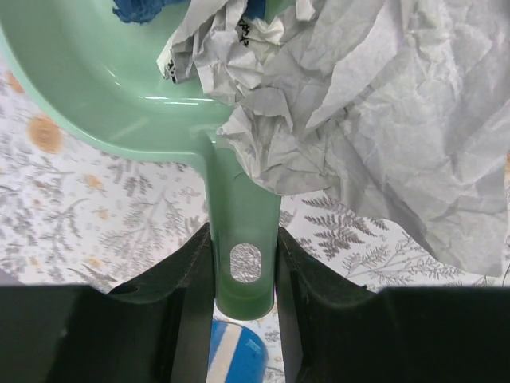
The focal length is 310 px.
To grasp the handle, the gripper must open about 25 millimetres.
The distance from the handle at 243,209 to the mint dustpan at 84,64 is 77 millimetres.
